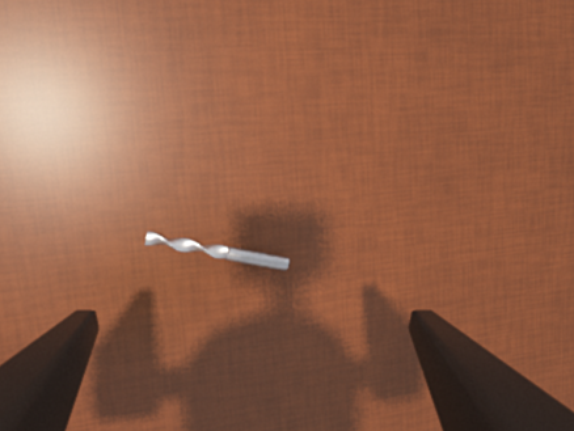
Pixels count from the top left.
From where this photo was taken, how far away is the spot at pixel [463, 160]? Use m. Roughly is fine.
0.25 metres.
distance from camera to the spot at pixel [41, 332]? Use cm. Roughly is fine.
19 centimetres.
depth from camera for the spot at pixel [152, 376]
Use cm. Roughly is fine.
21 centimetres.
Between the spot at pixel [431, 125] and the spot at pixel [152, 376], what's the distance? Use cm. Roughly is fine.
19 centimetres.
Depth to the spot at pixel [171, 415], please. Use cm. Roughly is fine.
21 centimetres.
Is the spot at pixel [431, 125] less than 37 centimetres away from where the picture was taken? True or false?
True.
